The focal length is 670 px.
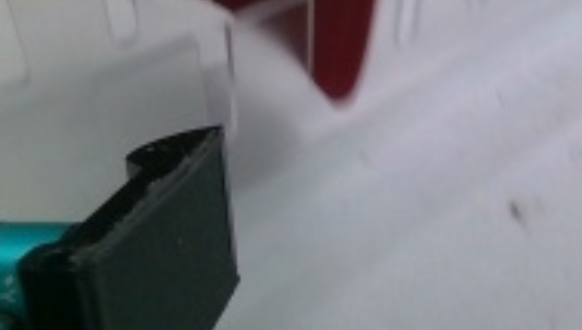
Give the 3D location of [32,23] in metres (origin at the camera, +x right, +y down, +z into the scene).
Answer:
(-0.079, -0.045, 0.226)

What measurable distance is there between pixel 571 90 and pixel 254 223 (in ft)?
0.465

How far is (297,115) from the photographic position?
0.250 meters

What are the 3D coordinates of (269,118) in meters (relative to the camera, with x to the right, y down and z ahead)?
(-0.007, -0.017, 0.242)

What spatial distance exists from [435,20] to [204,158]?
17.9cm

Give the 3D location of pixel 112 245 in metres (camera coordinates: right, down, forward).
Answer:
(-0.017, 0.008, 0.072)

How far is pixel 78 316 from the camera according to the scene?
0.225 ft

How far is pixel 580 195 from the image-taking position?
22.5 cm

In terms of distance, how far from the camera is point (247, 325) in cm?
20.1

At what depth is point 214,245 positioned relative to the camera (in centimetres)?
9.8

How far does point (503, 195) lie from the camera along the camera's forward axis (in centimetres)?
22.7

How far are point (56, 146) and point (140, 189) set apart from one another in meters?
0.171

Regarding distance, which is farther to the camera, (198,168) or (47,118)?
(47,118)

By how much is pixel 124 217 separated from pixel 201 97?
145 millimetres

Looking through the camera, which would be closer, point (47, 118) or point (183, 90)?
point (183, 90)

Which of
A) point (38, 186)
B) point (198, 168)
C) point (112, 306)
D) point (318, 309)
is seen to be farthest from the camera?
point (38, 186)

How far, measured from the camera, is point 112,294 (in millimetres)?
71

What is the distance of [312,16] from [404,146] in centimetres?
6.2

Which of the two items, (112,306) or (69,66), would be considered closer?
(112,306)

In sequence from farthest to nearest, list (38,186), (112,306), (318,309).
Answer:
(38,186) → (318,309) → (112,306)

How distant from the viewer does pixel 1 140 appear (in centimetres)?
24.6

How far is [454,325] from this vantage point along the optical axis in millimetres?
195

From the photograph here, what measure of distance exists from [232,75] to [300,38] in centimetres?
2.7
